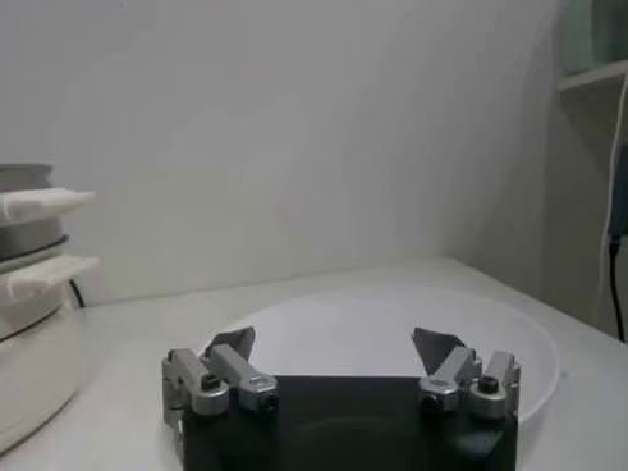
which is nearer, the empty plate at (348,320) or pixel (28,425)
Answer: pixel (28,425)
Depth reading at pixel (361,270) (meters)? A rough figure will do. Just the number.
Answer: 0.72
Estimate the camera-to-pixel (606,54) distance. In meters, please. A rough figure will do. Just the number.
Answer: 0.68
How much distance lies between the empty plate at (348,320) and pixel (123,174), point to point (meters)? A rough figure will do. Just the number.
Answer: 0.43
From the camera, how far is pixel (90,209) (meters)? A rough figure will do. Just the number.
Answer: 0.68
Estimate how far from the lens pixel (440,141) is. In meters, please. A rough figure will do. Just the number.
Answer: 0.72
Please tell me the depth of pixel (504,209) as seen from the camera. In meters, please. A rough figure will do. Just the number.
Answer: 0.76
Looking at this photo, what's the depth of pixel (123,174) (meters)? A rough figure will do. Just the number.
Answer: 0.68
